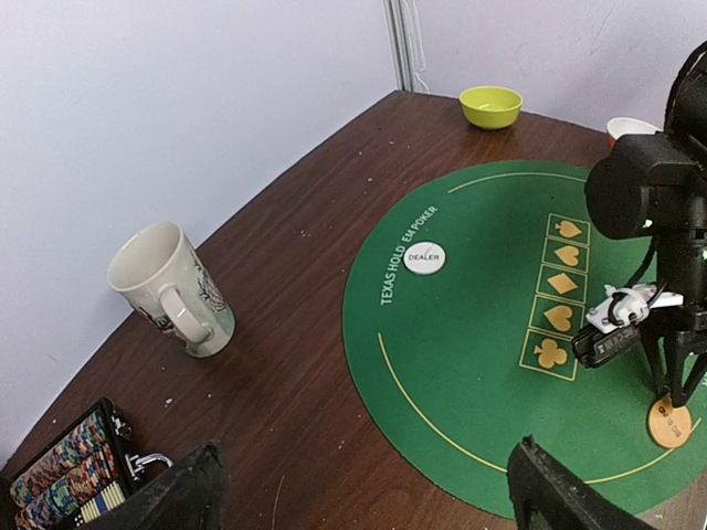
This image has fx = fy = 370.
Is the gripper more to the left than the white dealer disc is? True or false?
True.
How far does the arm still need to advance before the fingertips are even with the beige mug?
About 19.6 centimeters.
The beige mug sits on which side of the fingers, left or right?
Left.
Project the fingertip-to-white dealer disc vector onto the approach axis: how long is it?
About 33.1 centimeters.
